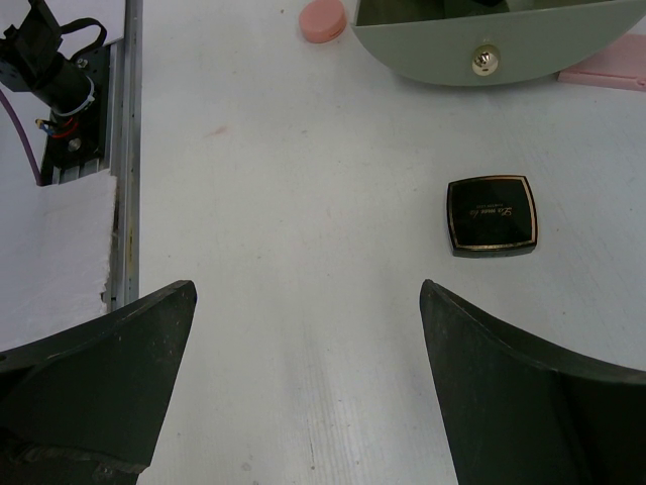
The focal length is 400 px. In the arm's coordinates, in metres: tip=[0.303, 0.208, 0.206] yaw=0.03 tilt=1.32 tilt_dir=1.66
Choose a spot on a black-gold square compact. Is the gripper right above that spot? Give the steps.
Black-gold square compact: pixel (490, 209)
Spot straight below the gripper: (371, 363)
Offset right in the image ~ 0.104 m
Offset up in the image ~ 0.113 m
Image right, in the arm's axes = (cos(yaw), sin(yaw)) = (cos(0.03), sin(0.03)) = (1.000, 0.030)
Image up, in the arm's axes = (-sin(yaw), cos(yaw)) = (-0.030, 1.000)
Move = offset right * image right + offset up * image up = 0.104 * (1.000, 0.030) + 0.113 * (-0.030, 1.000) = (0.101, 0.116) m
Goal = tip + move = (0.303, 0.208) + (0.101, 0.116) = (0.404, 0.324) m
Distance to move = sqrt(0.101**2 + 0.116**2) = 0.154 m
Lined up (within 0.02 m)? 0.154 >= 0.02, so no
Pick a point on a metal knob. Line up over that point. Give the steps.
Metal knob: pixel (486, 56)
Spot straight below the gripper: (371, 363)
Offset right in the image ~ 0.115 m
Offset up in the image ~ 0.229 m
Image right, in the arm's axes = (cos(yaw), sin(yaw)) = (cos(0.03), sin(0.03)) = (1.000, 0.030)
Image up, in the arm's axes = (-sin(yaw), cos(yaw)) = (-0.030, 1.000)
Move = offset right * image right + offset up * image up = 0.115 * (1.000, 0.030) + 0.229 * (-0.030, 1.000) = (0.108, 0.232) m
Goal = tip + move = (0.303, 0.208) + (0.108, 0.232) = (0.411, 0.440) m
Distance to move = sqrt(0.108**2 + 0.232**2) = 0.256 m
Lined up before moving (within 0.02 m)? 0.256 >= 0.02, so no
